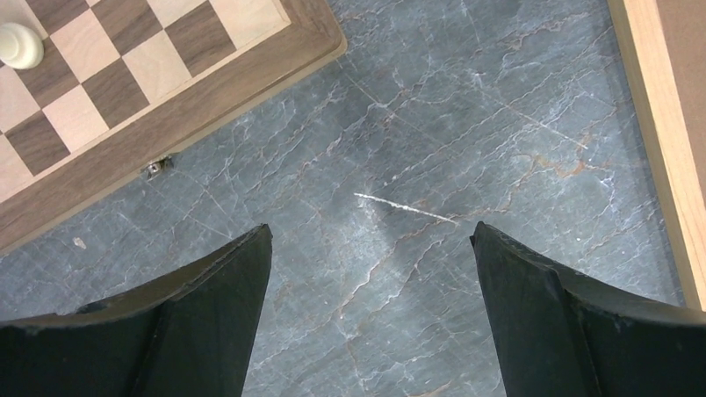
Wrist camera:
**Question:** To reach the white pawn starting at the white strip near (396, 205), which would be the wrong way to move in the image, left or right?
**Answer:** right

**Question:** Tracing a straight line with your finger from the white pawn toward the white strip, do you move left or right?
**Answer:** right

